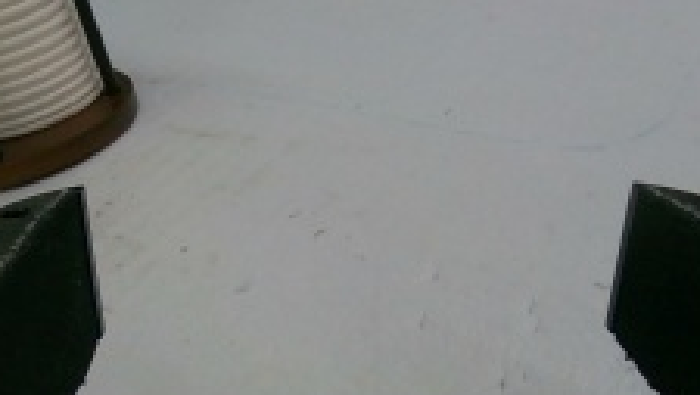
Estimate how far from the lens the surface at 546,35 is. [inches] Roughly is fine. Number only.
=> 13
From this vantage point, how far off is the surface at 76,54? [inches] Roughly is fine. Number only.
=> 11
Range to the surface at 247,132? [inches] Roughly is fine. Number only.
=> 11
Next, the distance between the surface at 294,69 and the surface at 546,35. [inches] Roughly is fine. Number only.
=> 5
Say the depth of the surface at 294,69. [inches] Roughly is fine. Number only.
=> 13
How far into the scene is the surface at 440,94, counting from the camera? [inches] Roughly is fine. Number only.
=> 11
